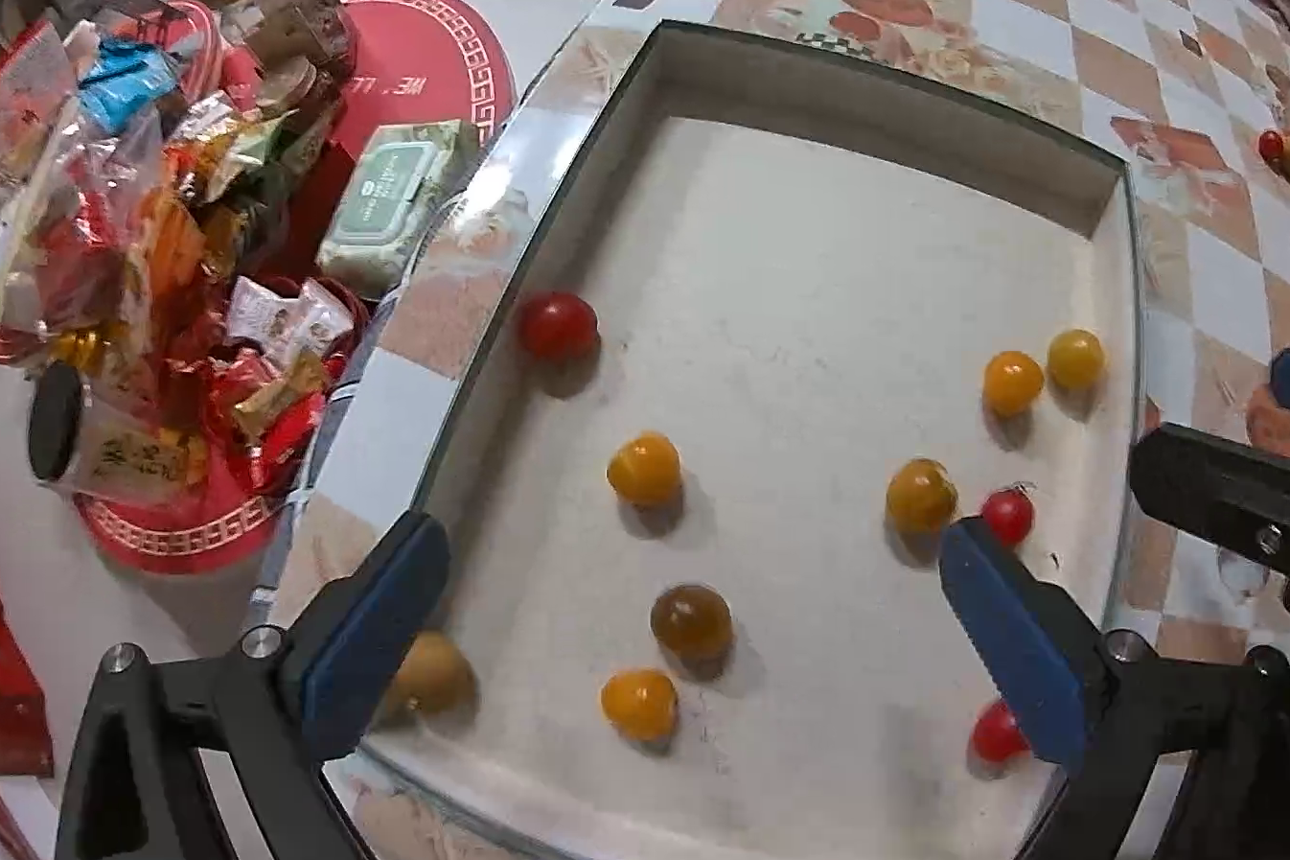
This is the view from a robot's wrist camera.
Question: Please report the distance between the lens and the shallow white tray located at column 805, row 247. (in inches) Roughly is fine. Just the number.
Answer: 8

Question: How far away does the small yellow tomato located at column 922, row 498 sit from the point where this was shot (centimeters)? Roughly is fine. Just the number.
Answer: 16

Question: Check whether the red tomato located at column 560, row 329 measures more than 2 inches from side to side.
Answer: nope

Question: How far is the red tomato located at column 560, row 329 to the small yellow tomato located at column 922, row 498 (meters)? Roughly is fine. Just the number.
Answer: 0.12

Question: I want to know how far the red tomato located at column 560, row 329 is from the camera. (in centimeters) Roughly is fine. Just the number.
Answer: 19

